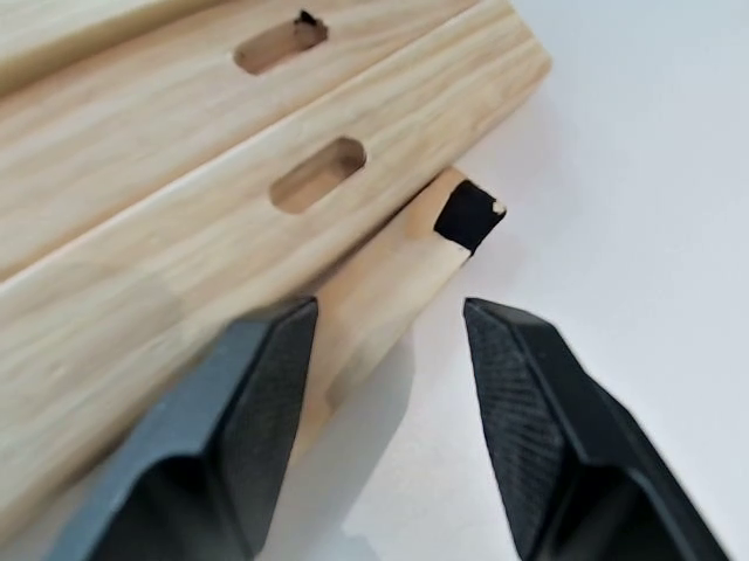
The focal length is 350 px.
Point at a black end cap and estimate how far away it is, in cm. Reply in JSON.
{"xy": [468, 215], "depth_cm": 11.3}
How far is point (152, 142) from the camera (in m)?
0.083
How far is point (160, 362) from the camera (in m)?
0.073
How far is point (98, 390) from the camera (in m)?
0.069
